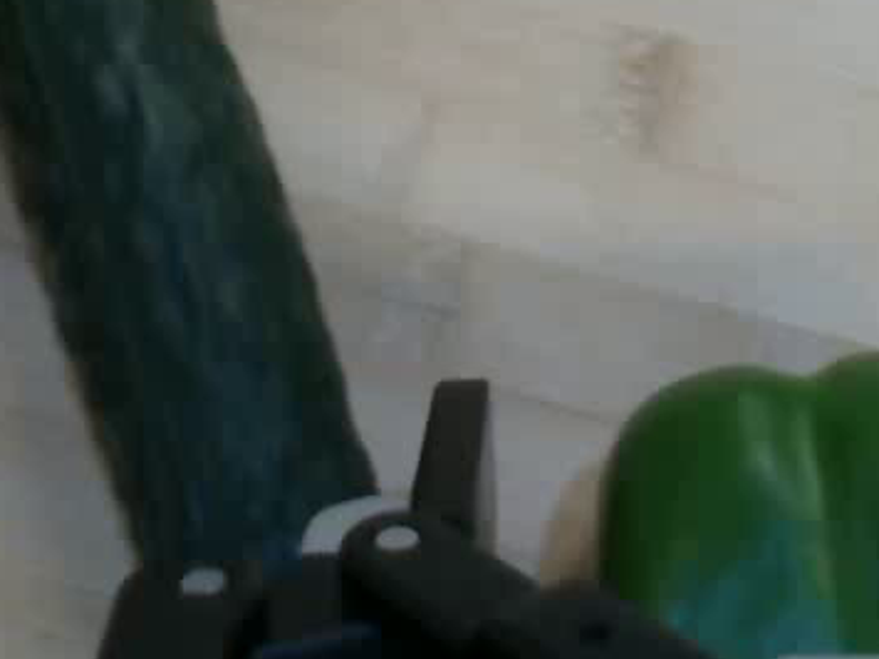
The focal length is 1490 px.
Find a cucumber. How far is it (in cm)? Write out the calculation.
Location: (147, 187)
Edge pixels: (6, 161), (241, 83)
Size in the image = √((241 - 6)² + (161 - 83)²) = 248 px
Actual size ≈ 3.8 cm
Distance from the camera = focal length × actual size / size in the image = 1490 × 3.8 / 248 = 22.8 cm
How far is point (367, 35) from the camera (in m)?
0.271
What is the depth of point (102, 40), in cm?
22.8
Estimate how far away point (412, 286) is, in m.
0.255
